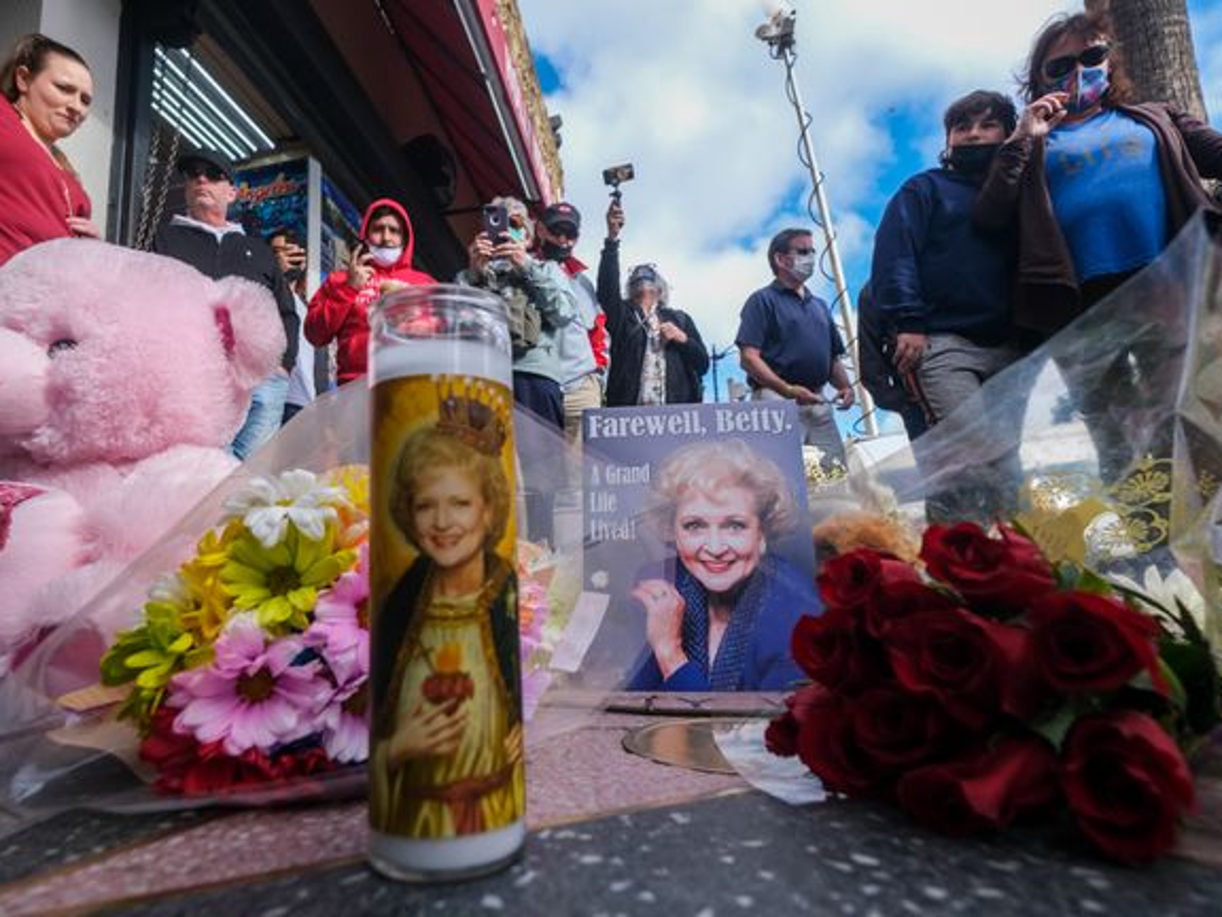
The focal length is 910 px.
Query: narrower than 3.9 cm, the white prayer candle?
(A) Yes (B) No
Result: (B)
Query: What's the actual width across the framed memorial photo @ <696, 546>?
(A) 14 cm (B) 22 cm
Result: (B)
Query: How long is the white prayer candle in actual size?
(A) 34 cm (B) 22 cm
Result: (B)
